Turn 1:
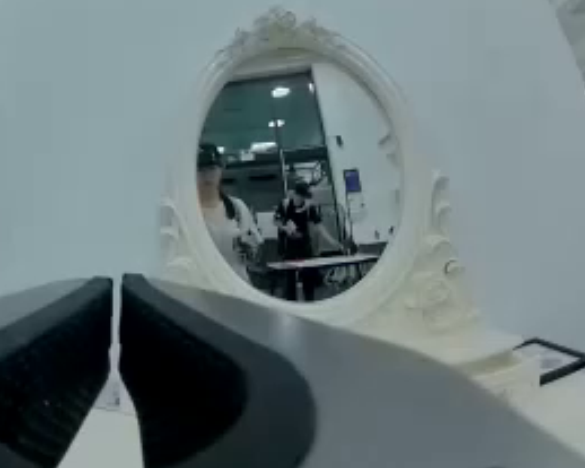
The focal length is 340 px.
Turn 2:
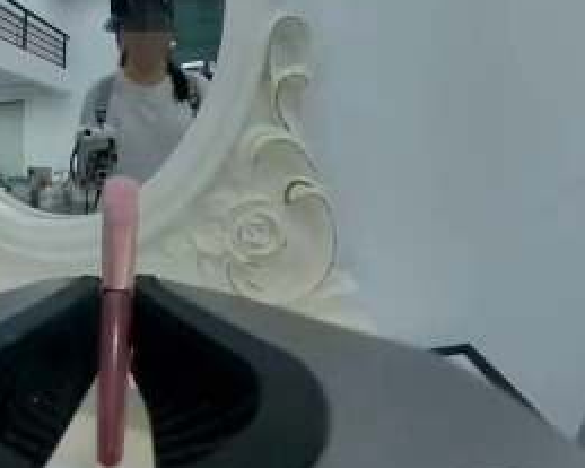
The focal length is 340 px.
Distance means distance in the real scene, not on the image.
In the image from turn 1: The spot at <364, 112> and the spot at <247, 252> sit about 16.3 inches from each other.
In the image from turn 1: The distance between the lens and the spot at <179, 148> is 28.5 inches.
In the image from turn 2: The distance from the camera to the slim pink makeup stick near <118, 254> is 3.9 inches.
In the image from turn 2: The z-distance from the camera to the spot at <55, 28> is 12.4 inches.
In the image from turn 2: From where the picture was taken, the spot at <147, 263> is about 14.7 inches away.
